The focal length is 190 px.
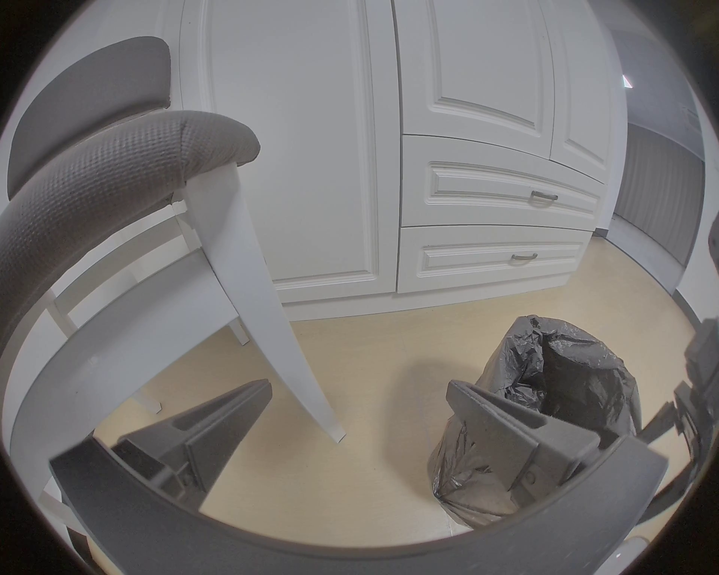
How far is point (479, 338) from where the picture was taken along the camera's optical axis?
1.518 ft

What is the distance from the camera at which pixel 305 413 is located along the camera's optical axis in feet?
1.14

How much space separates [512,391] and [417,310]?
42.0 cm

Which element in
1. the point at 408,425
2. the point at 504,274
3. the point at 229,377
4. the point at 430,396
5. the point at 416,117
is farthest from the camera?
the point at 504,274

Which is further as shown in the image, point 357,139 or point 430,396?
point 430,396

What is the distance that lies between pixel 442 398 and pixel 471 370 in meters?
0.10

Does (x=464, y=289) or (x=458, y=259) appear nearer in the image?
(x=458, y=259)

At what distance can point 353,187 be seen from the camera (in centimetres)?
34.1

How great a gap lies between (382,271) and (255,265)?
39.3cm

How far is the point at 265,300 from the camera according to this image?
0.10 metres

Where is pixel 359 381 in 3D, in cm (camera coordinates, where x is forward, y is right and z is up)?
(40.6, 0.4, -20.7)

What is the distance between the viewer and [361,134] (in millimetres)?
283

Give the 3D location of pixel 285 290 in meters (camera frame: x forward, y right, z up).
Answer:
(0.475, -0.183, -0.005)

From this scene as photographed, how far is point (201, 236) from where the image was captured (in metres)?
0.07

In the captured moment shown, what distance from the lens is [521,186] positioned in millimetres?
341

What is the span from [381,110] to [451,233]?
293 mm

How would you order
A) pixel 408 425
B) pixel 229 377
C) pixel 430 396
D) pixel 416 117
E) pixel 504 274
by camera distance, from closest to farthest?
pixel 416 117 < pixel 408 425 < pixel 430 396 < pixel 229 377 < pixel 504 274

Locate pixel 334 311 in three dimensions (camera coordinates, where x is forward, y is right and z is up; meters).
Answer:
(0.542, -0.066, -0.064)

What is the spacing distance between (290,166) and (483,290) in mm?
613

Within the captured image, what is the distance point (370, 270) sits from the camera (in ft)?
1.51

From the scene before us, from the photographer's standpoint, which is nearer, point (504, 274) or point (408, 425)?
point (408, 425)

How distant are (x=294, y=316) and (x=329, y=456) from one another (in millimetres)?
372

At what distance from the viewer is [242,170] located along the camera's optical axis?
298mm
